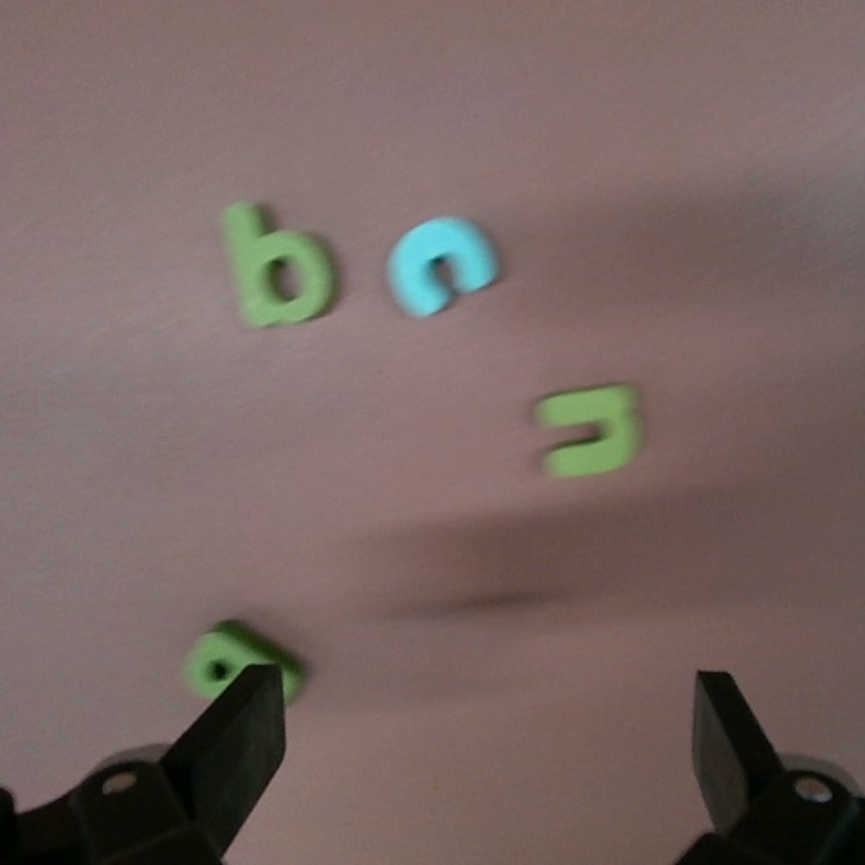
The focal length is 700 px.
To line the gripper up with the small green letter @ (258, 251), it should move 6.2 centimetres left and 11.0 centimetres up.
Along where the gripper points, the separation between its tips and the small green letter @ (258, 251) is 2.9 centimetres.
